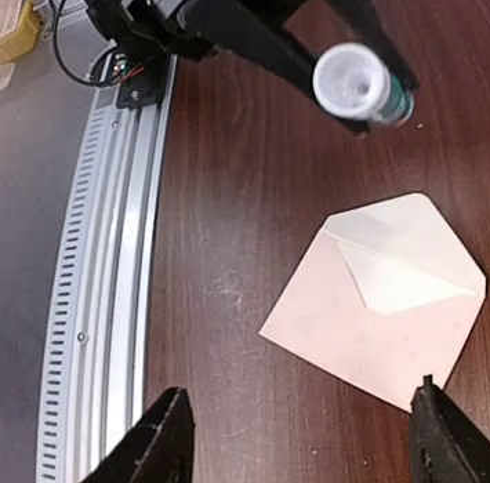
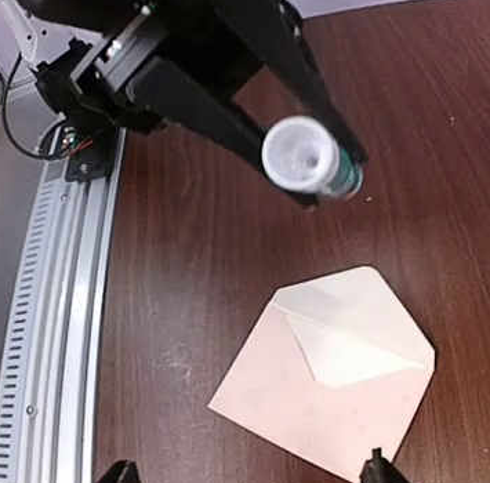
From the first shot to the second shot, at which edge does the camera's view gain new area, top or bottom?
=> top
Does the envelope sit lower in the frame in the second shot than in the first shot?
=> yes
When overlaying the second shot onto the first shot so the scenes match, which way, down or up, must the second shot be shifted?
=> up
